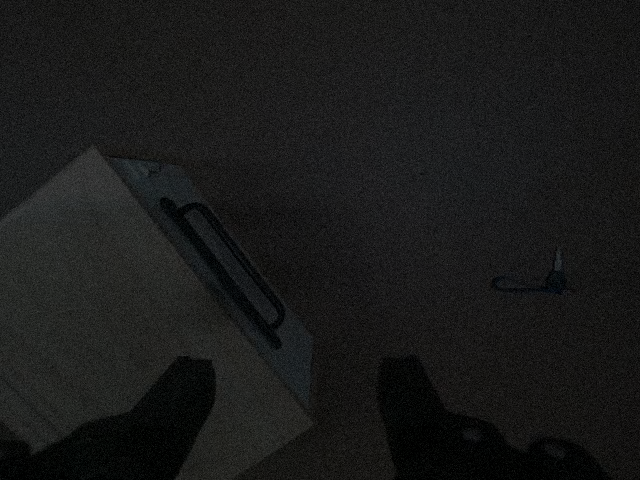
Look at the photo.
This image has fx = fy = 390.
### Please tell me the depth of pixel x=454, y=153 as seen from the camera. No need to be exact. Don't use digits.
Fifty-five centimetres

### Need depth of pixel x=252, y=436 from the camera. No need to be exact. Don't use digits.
Forty centimetres

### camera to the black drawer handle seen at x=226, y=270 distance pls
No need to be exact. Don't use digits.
Forty-three centimetres

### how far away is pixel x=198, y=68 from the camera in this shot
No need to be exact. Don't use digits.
Fifty-four centimetres

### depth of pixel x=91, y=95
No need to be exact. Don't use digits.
Fifty-five centimetres

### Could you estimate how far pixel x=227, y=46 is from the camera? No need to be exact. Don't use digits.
Fifty-four centimetres

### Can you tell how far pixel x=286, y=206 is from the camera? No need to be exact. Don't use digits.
Fifty-seven centimetres

